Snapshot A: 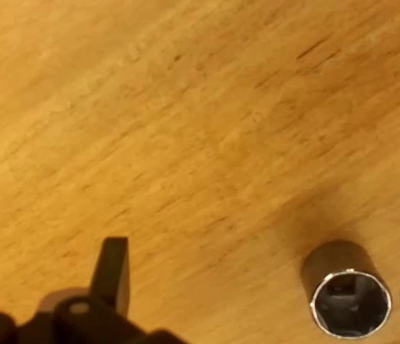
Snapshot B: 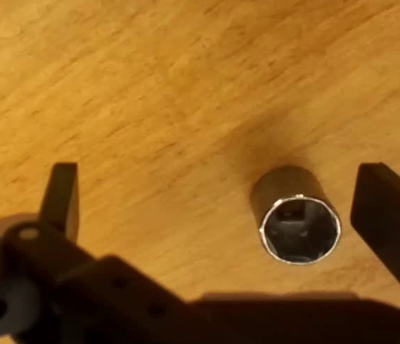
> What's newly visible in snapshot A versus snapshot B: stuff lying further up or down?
up
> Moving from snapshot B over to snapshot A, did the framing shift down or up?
up
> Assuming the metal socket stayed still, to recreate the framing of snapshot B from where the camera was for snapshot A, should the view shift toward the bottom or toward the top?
toward the bottom
